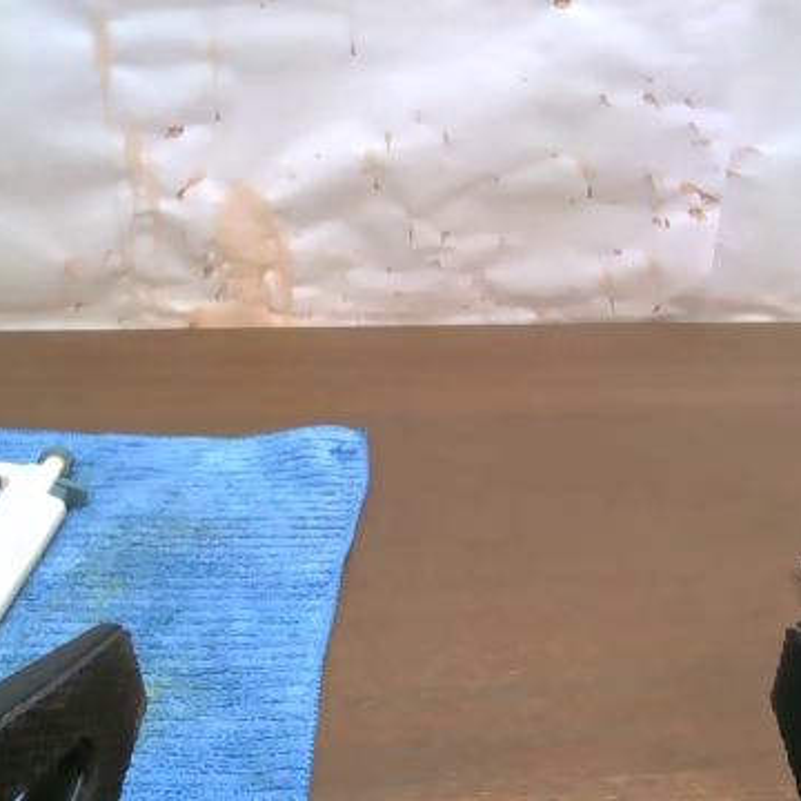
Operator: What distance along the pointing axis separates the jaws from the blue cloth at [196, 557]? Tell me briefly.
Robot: Around 208 millimetres forward.
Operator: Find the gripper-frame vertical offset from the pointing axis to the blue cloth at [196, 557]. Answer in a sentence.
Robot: Shift 156 millimetres down.
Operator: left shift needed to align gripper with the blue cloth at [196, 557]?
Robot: Yes.
